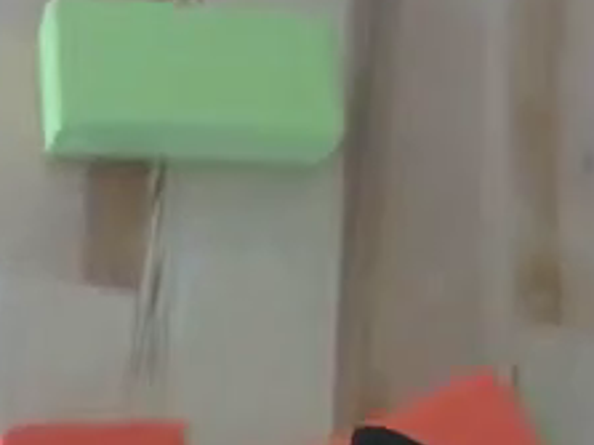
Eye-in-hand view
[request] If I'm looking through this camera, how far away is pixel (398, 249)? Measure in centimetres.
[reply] 19.9 cm
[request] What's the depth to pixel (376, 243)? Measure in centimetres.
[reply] 19.7 cm
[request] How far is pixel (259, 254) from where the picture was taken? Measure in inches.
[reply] 7.2 in
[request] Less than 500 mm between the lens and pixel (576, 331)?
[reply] Yes
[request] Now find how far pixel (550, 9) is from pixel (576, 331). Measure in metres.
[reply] 0.086 m
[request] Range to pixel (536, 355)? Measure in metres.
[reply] 0.205 m
